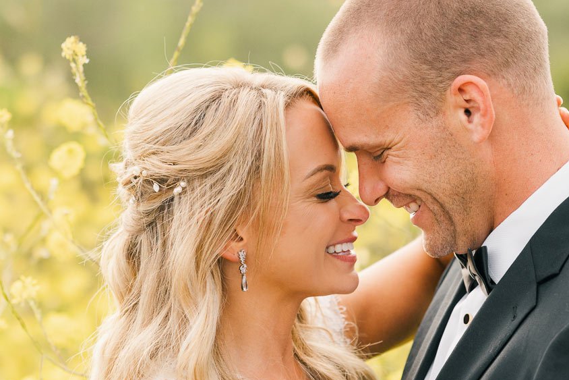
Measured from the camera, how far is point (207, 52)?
1080 centimetres

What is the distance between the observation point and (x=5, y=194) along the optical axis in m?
6.80

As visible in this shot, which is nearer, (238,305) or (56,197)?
(238,305)

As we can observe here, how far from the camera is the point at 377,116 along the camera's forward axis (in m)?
2.17

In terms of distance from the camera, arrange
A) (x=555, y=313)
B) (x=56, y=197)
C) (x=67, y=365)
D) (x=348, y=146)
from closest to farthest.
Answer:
(x=555, y=313) < (x=348, y=146) < (x=67, y=365) < (x=56, y=197)

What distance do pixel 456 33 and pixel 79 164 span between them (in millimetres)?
1129

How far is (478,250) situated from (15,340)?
3250mm

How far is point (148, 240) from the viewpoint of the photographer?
2.40 metres

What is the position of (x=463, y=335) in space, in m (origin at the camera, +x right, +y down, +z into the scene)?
(0.35, 0.28, 2.04)

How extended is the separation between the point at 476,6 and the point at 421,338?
2.71 ft

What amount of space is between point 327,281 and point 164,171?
0.45 m

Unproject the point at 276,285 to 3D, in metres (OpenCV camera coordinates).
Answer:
(-0.02, 0.22, 2.42)

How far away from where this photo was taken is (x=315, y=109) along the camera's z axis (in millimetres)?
2388

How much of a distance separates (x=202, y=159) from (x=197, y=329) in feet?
1.23

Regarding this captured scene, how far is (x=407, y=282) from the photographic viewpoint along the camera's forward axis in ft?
9.68

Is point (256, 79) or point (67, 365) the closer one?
point (256, 79)

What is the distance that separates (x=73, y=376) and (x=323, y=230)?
3.47ft

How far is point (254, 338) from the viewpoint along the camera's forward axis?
8.11ft

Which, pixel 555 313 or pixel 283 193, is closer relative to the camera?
pixel 555 313

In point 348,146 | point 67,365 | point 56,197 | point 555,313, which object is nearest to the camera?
point 555,313

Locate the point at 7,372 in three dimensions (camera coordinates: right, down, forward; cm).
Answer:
(-136, 89, 500)

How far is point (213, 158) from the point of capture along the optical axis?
2.28 meters

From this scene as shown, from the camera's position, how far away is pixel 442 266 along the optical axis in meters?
2.91
